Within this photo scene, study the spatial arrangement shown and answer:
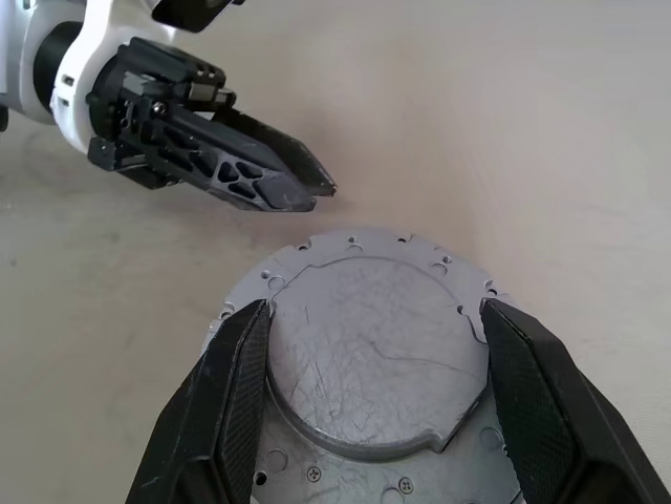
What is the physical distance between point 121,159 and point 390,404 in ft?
0.47

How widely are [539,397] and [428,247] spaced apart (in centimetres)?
5.6

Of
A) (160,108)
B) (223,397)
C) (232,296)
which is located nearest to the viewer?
(223,397)

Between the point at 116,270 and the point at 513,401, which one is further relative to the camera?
the point at 116,270

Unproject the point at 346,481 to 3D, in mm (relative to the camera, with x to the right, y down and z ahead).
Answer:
(3, 46, 83)

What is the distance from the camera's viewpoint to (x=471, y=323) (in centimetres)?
10.3

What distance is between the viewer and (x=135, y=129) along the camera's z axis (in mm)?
164

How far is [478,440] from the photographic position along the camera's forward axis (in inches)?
3.44

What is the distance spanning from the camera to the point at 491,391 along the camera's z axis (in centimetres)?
9.4

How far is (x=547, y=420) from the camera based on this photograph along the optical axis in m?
0.07

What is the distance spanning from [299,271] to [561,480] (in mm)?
75

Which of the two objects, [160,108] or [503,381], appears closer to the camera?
[503,381]

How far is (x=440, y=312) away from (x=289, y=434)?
0.153ft

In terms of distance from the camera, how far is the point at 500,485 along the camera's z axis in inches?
3.22

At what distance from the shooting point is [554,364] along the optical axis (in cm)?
7.5

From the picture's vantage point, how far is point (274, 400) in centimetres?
9.4

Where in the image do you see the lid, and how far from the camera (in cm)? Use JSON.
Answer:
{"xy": [372, 352], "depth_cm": 9.7}

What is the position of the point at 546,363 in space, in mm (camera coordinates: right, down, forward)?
(39, 20, 75)

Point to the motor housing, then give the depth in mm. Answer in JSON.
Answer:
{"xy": [337, 252], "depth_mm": 121}
